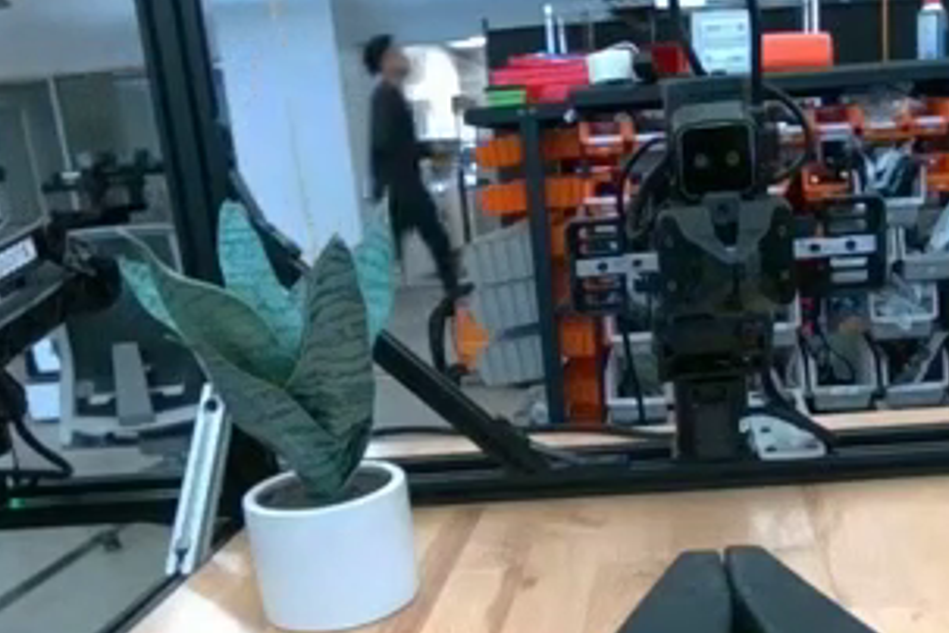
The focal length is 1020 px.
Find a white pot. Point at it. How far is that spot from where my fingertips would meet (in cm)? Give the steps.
Where the fingertips would meet: at (717, 590), depth ≈ 10.9 cm
White pot: at (333, 553), depth ≈ 56.7 cm
Forward = object depth − fingertip depth = 56.7 − 10.9 = 45.8 cm
Right of the fingertips ≈ -17.0 cm
Down from the fingertips ≈ 5.7 cm
Distance = √(forward² + right² + down²) = √(45.8² + (-17.0)² + 5.7²) = 49.2 cm
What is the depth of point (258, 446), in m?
0.755
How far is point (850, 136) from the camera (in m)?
2.209
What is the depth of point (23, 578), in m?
3.012
